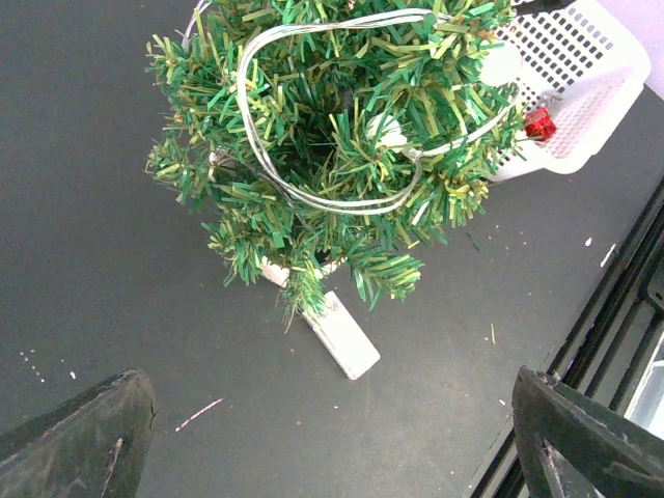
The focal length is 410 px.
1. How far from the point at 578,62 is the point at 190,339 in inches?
21.9 in.
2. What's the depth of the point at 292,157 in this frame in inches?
8.4 in.
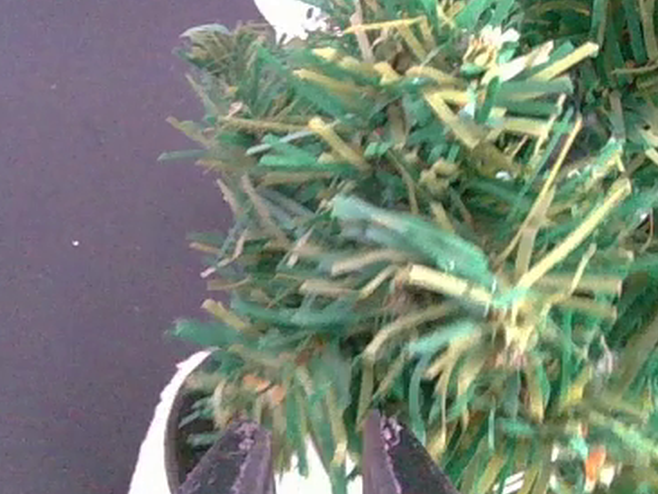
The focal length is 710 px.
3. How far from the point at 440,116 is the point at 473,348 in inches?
1.5 in.
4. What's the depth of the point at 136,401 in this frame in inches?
12.3 in.
